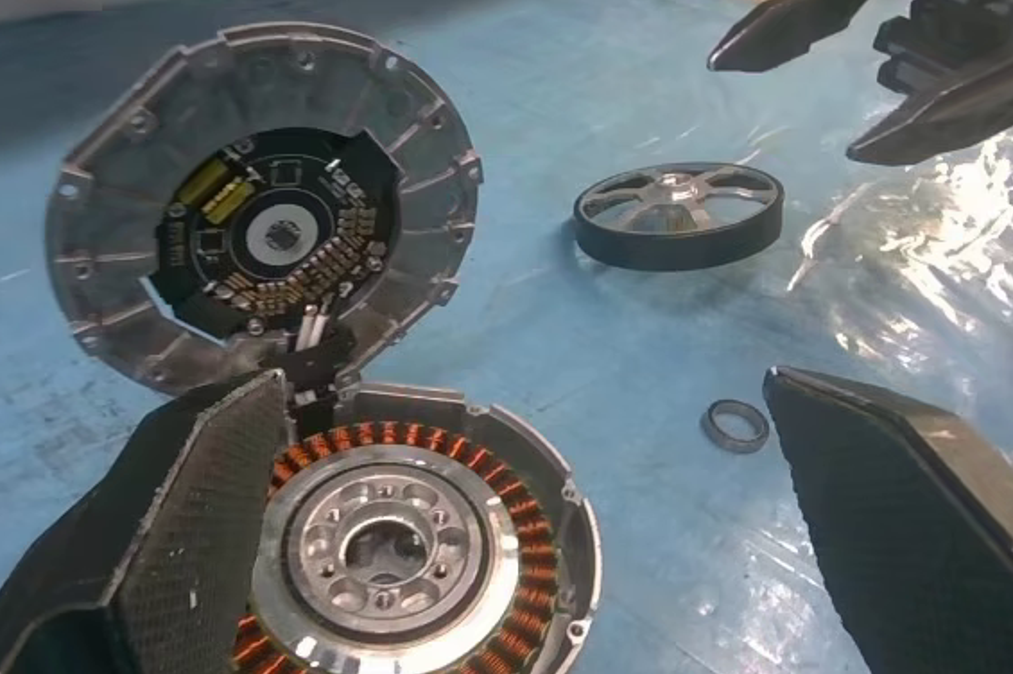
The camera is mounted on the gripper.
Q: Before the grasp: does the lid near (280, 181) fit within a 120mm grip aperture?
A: Yep
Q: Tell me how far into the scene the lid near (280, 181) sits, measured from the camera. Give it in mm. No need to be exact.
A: Roughly 140mm from the viewpoint.
